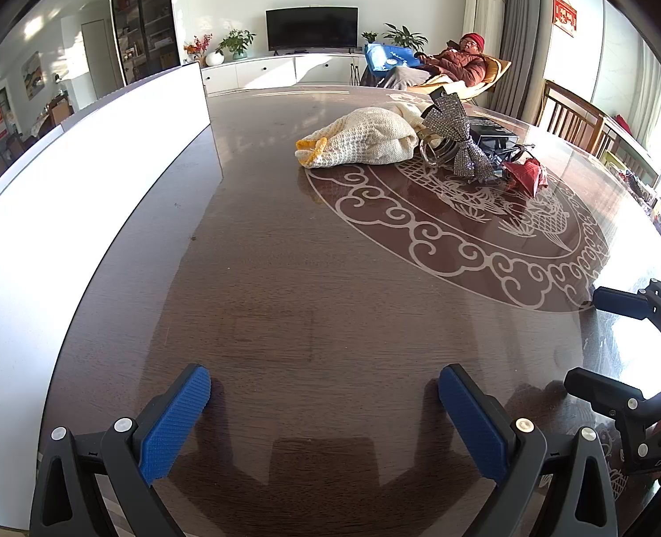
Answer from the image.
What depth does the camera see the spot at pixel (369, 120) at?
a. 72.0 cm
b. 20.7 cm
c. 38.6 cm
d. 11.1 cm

b

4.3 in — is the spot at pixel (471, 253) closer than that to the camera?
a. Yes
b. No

b

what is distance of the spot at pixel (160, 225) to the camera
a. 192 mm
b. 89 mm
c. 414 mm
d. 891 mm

a

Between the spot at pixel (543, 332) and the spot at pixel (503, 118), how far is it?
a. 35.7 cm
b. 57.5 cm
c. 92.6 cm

b

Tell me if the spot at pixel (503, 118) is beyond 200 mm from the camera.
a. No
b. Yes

b

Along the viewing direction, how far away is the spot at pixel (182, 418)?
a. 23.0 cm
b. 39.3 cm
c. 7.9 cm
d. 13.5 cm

c

